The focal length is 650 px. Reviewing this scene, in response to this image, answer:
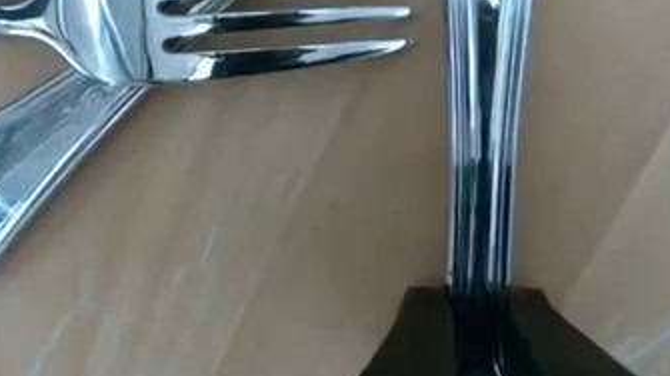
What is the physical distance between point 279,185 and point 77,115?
0.082 ft

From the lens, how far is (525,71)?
7.2 centimetres

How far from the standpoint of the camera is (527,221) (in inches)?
2.93

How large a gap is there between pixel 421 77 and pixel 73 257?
48 millimetres

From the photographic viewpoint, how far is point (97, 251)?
0.08 metres

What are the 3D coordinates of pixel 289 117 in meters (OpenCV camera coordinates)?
(-0.005, -0.008, 0.076)

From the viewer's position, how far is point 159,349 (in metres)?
0.08

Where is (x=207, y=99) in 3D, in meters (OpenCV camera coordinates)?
(-0.014, -0.010, 0.077)

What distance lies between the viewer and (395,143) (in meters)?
0.07

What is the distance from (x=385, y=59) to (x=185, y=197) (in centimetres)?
2.8

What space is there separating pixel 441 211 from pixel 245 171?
0.02 metres

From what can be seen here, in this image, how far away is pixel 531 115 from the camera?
0.238 feet

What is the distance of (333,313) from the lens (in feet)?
0.26

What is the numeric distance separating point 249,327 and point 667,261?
0.05 meters

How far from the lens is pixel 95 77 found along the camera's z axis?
77mm

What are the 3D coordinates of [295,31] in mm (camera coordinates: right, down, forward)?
(-4, -18, 75)

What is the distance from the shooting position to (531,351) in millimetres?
67

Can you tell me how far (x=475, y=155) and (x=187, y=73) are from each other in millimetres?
34
